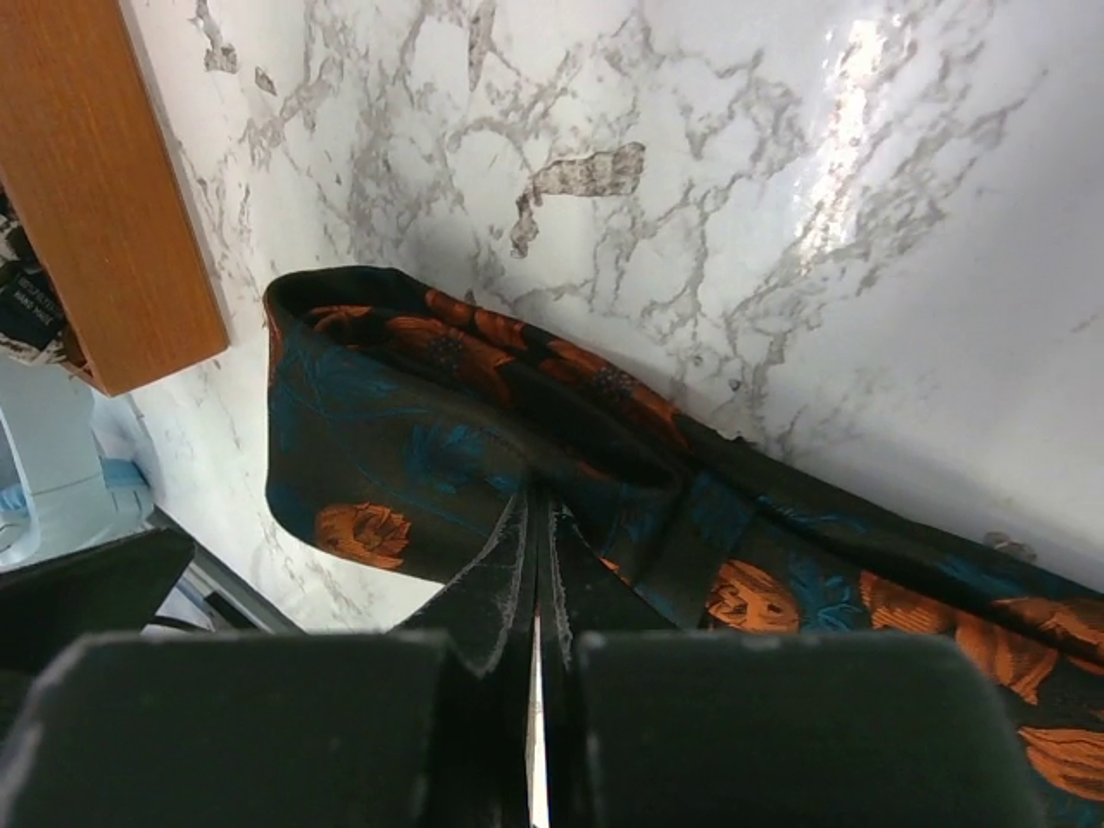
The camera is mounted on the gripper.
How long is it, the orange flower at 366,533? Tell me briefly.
Looks like 0.022 m.

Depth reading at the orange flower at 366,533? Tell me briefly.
0.153 m from the camera.

